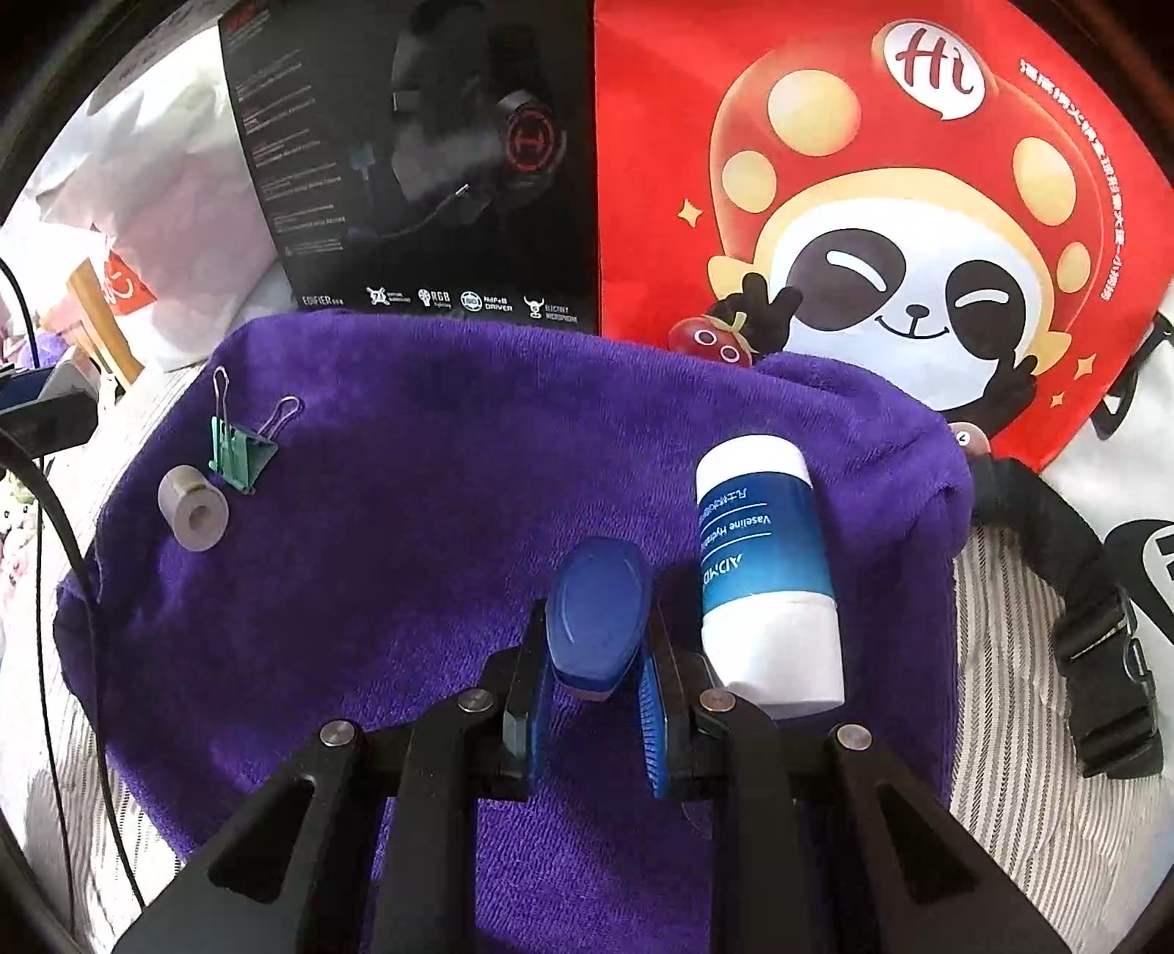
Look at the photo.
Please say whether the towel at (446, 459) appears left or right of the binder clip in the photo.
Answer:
right
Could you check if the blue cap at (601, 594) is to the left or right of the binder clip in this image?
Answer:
right
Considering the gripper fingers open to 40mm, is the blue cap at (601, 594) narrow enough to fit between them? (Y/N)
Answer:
Y
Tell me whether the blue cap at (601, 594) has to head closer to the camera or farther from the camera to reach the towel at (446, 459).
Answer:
farther
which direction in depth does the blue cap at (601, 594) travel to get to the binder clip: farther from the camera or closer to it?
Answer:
farther
